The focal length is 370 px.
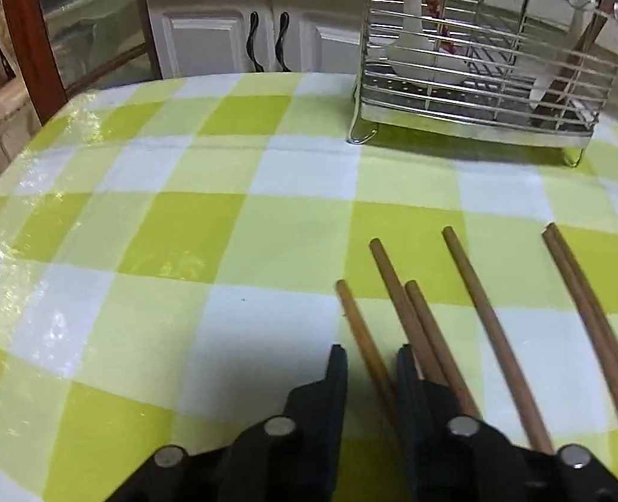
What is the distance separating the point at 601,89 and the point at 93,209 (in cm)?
31.6

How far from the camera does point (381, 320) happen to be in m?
0.14

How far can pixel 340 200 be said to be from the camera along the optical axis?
0.18 metres

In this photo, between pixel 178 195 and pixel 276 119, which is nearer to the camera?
pixel 178 195

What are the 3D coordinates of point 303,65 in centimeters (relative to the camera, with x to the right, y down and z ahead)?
(-2.0, -30.1, 54.7)

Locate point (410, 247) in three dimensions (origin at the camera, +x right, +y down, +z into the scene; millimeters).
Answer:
(46, -2, 162)

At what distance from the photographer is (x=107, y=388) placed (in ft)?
0.42

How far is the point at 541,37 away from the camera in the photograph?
0.30 meters

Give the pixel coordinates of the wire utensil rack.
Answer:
(480, 55)

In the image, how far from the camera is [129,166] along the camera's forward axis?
0.22m

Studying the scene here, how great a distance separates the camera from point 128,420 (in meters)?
0.12

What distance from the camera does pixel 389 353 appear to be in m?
0.13

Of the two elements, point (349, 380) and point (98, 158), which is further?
point (98, 158)

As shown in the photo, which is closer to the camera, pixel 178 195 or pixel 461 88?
pixel 461 88

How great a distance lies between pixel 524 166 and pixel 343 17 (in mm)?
386

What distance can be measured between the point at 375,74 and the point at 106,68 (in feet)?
3.03

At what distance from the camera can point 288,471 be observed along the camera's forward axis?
64mm

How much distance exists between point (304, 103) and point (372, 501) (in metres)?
0.24
